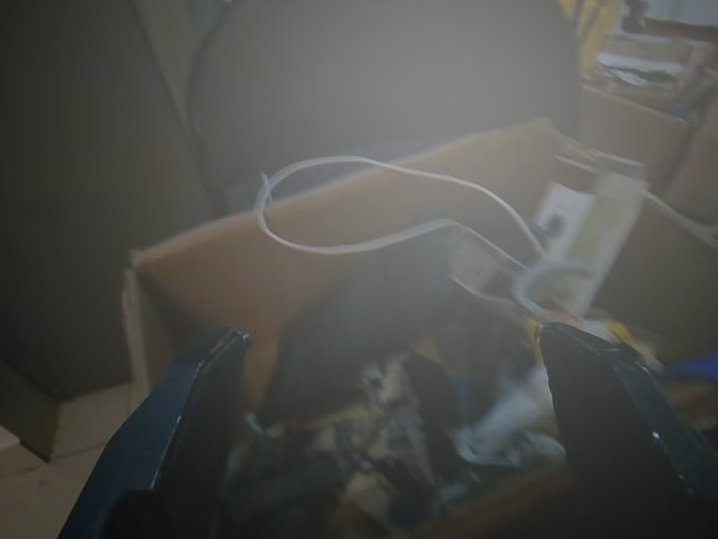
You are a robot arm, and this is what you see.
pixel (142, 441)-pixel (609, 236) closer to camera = pixel (142, 441)
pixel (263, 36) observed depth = 19.1 in
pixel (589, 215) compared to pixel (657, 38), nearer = pixel (589, 215)
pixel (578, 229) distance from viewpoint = 19.4 in
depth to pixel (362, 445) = 18.2 in
